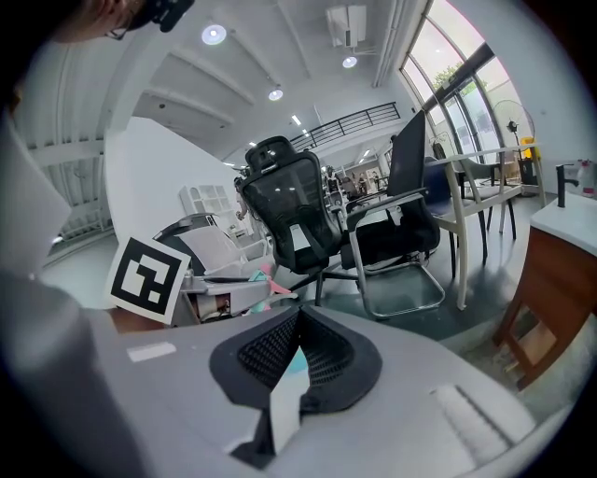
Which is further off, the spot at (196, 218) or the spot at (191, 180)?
The spot at (191, 180).
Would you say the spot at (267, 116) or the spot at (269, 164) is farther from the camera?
The spot at (267, 116).
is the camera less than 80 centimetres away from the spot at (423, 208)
Yes.
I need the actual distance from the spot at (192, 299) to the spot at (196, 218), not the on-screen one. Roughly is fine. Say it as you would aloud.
One hundred thirty centimetres.
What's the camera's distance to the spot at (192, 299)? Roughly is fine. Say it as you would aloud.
Eleven centimetres.
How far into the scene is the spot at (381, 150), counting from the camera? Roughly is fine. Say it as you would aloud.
Four hundred fifty-seven centimetres.
